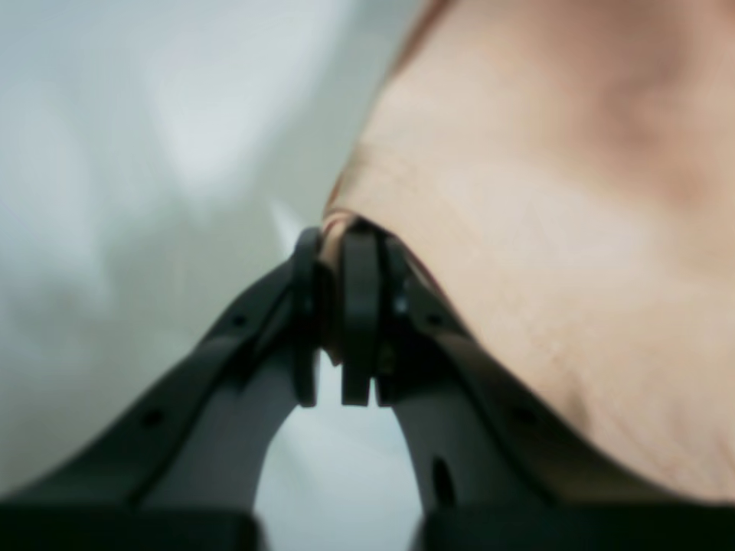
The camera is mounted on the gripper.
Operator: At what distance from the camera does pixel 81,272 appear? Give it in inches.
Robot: 9.0 in
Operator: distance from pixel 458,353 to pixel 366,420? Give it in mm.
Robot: 121 mm
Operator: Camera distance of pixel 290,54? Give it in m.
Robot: 0.241 m
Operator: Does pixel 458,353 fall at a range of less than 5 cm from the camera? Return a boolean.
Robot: false
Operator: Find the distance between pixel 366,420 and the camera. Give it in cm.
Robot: 18.4 cm
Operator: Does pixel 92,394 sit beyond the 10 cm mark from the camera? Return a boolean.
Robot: true
